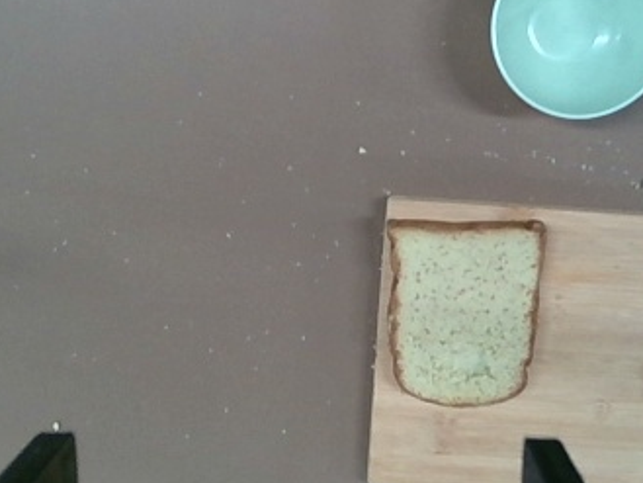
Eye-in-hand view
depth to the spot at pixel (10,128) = 58cm.
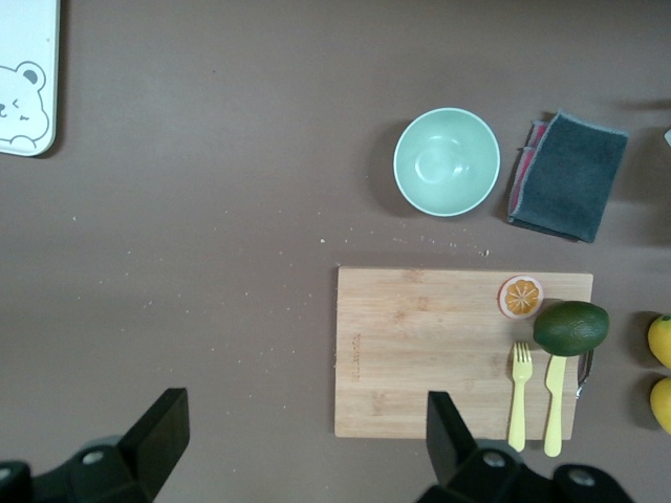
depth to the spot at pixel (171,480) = 58cm.
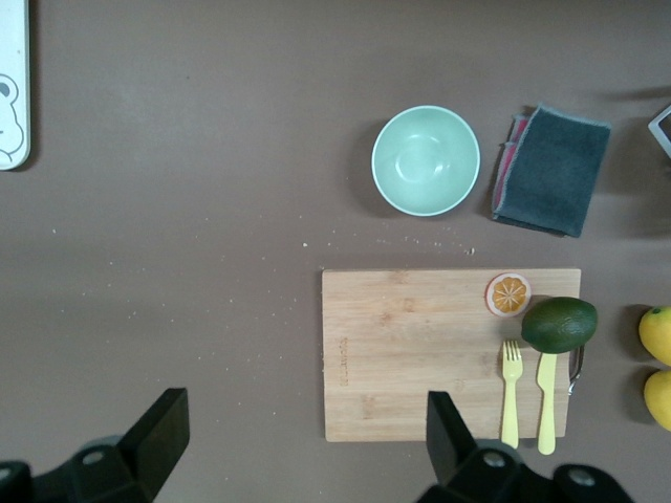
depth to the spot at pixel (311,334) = 54cm.
